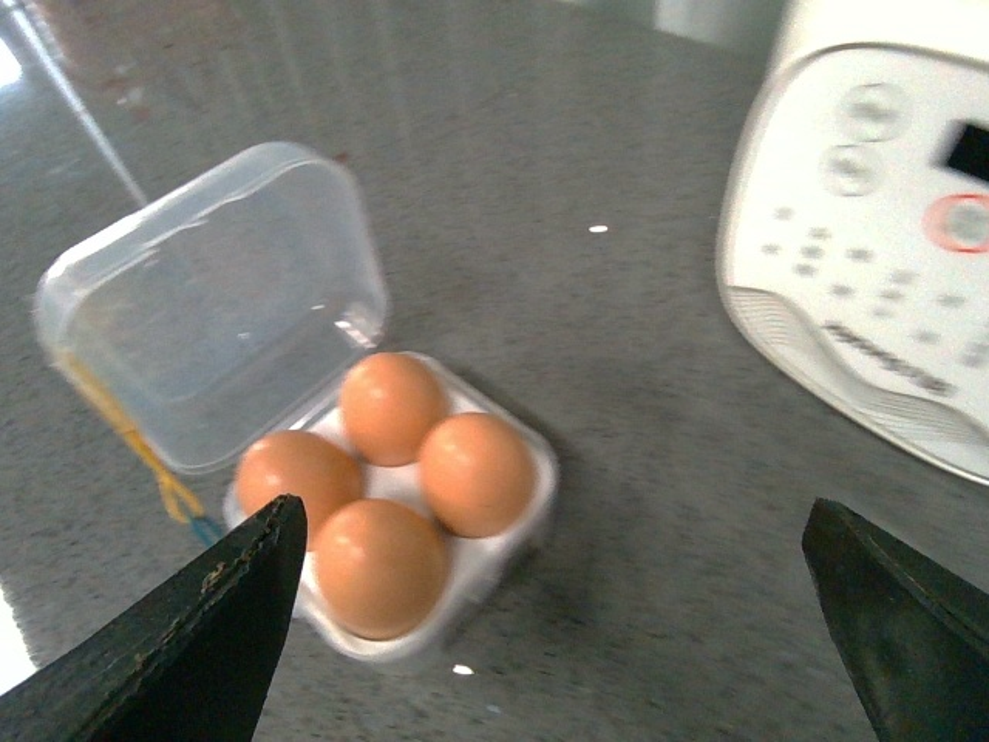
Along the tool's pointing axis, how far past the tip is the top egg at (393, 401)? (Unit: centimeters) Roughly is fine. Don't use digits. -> Twelve centimetres.
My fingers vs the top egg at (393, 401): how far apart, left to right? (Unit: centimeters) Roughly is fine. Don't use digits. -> Left five centimetres.
